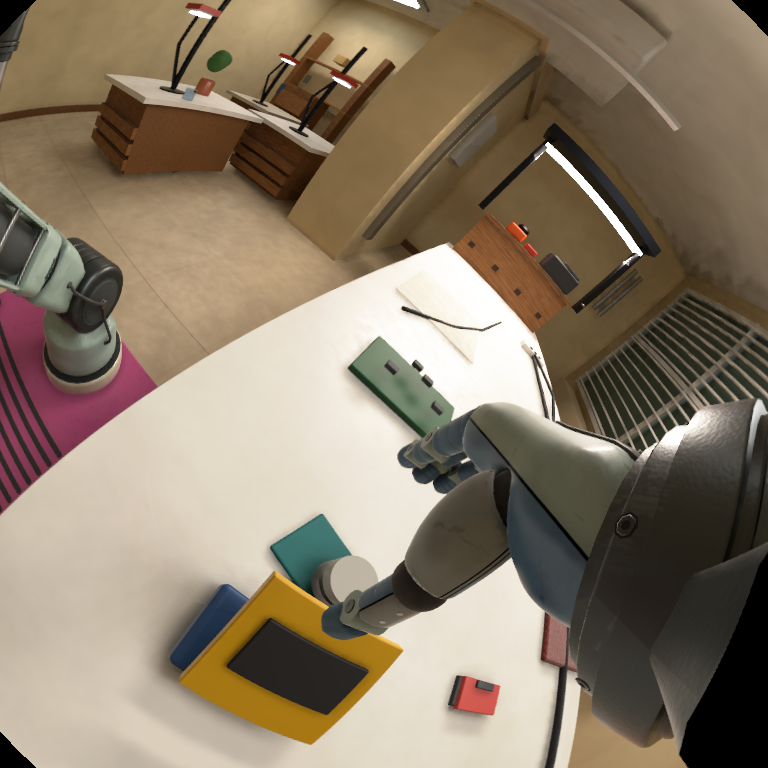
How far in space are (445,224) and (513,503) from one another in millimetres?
5077

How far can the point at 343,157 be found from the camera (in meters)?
2.288

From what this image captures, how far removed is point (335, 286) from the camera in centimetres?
255.4

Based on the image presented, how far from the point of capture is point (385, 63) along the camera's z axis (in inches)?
116.17

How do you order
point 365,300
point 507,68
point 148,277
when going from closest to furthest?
point 365,300
point 148,277
point 507,68

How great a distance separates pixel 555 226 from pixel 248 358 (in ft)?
16.133

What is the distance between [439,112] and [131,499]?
2949 mm

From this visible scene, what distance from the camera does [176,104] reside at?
1.284 metres

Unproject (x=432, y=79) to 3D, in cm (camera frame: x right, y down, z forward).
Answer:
(40.5, -254.1, 169.8)

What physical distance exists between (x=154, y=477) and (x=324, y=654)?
0.277m

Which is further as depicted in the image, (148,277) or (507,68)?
(507,68)

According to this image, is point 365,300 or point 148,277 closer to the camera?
point 365,300

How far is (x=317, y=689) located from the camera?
0.179m

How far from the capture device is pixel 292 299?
207.0 centimetres

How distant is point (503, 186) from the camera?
2110mm

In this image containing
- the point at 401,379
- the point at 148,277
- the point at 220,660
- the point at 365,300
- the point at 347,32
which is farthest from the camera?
the point at 347,32

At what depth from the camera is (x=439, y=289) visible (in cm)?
143.7

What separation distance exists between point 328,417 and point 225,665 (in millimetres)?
425

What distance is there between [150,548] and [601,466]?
0.400 metres

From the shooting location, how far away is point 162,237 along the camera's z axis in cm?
155.2

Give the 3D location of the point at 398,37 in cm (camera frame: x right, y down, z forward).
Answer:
(23.8, -569.3, 282.3)

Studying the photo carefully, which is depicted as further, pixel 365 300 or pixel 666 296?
pixel 666 296

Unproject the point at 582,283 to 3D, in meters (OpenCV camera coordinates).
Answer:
(3.114, -1.577, 4.039)
